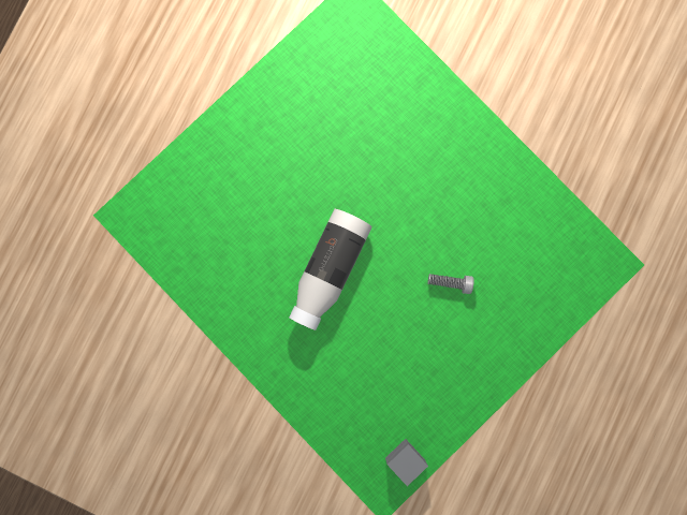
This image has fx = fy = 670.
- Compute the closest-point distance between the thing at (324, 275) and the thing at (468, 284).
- Roughly 7.5 centimetres
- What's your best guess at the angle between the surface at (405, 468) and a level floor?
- Roughly 0 deg
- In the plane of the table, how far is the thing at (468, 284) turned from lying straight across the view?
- Roughly 9 deg
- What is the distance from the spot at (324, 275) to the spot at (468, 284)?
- Roughly 14.9 centimetres
